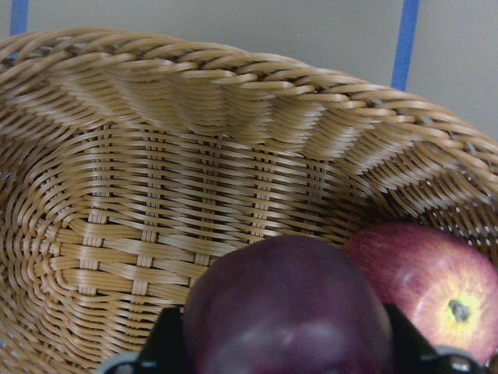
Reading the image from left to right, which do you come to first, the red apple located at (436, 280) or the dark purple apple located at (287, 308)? The dark purple apple
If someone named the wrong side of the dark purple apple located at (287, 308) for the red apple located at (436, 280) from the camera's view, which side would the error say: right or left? Left
